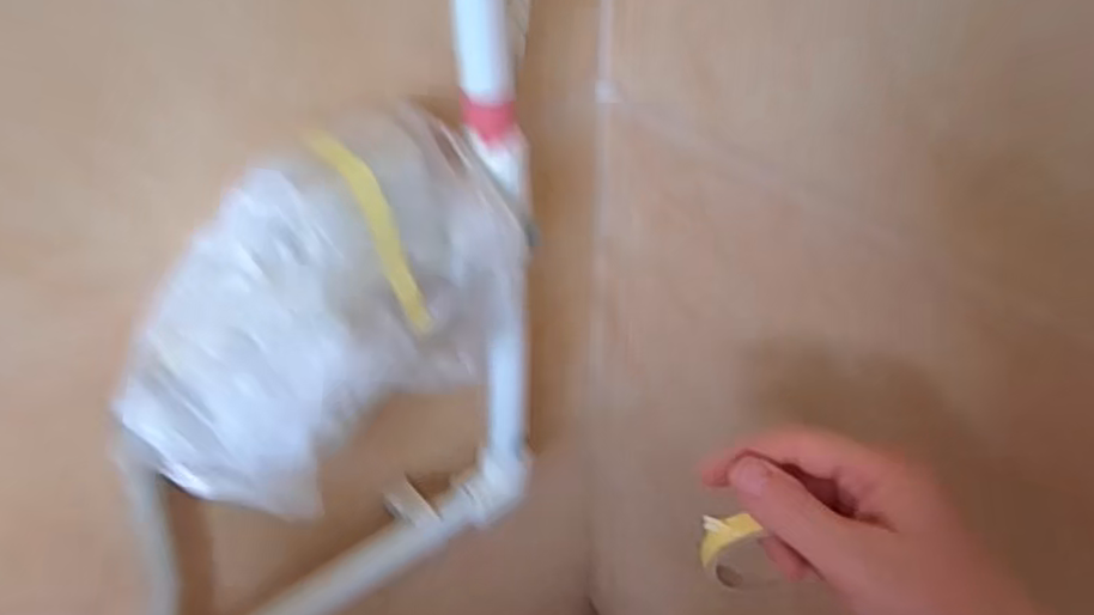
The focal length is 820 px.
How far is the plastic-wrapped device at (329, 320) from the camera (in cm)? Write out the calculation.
Opposite edges: (135, 456), (484, 168)
True span ≈ 17.0 cm
Span in the image = √((484 − 135)² + (456 − 168)²) = 452 px
Distance from the camera = focal length × true span / span in the image = 820 × 17.0 / 452 = 30.8 cm
